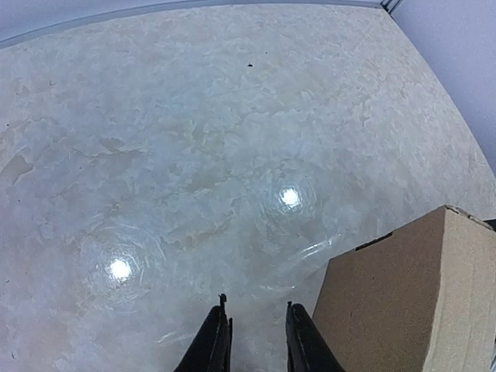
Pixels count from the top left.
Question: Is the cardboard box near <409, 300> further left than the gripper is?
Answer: no

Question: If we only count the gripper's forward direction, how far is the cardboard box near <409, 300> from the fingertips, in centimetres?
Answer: around 4.2 centimetres

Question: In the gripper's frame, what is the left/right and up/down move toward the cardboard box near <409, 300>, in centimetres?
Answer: right: 9.4 centimetres, down: 5.6 centimetres

